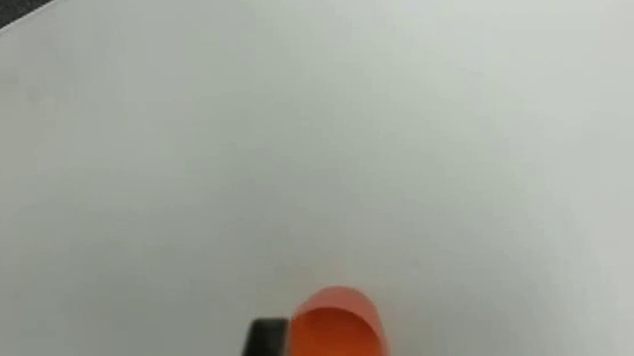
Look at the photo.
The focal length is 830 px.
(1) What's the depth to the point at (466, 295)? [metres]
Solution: 0.46 m
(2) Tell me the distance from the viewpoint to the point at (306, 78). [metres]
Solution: 0.44 m
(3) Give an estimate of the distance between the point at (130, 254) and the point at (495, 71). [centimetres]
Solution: 23 cm
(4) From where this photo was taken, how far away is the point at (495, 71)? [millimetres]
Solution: 423 mm
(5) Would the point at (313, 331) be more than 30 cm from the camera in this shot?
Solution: yes
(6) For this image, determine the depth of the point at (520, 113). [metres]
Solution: 0.43 m
